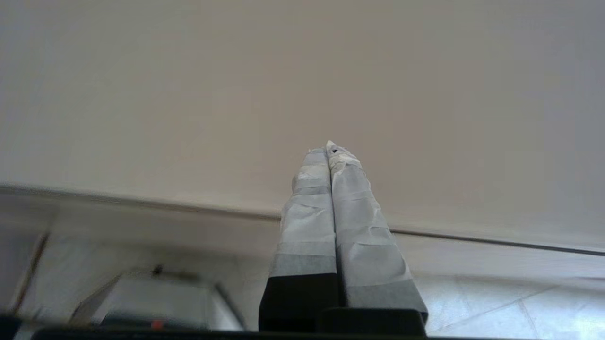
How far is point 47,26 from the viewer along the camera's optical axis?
0.834 feet

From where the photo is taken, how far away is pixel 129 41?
26.0cm

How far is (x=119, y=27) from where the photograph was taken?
259mm

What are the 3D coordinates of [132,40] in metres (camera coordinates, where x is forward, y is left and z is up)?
(0.260, 0.148, 0.113)

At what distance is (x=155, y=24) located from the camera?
261mm

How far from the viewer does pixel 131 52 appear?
0.260 metres

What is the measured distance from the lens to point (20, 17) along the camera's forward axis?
0.255 metres

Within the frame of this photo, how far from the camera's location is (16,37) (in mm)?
254

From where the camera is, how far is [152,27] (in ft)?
0.857

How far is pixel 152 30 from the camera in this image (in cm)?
26.1
